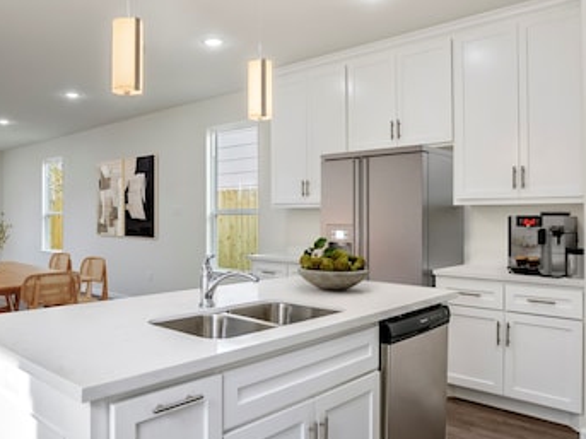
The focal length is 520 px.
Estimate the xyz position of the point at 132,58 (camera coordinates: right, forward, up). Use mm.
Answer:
(-567, 1770, 563)

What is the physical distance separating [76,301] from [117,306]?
7.71ft

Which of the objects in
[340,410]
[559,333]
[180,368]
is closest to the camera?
[180,368]

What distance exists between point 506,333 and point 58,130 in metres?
7.08

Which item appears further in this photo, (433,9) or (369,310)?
(433,9)

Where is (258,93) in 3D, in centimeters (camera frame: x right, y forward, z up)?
(-16, 227, 55)

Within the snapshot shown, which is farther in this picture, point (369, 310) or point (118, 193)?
point (118, 193)

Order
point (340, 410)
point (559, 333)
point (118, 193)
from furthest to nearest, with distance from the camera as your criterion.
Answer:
point (118, 193)
point (559, 333)
point (340, 410)

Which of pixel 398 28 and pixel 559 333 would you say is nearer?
pixel 559 333

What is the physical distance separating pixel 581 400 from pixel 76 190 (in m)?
7.40

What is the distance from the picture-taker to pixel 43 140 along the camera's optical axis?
354 inches

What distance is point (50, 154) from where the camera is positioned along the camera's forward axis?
8862 mm

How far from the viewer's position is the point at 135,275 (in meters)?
7.03

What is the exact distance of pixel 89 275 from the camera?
5.26 meters

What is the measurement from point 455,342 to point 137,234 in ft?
15.2

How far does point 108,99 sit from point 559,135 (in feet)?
15.3

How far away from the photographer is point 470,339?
3.62 meters

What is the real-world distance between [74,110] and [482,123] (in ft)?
16.4

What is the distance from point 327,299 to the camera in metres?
2.35

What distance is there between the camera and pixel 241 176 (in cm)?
575

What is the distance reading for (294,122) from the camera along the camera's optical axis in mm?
4723

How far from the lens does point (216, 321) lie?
2.04 metres

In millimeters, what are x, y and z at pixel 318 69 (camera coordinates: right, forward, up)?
(202, 4557, 1304)
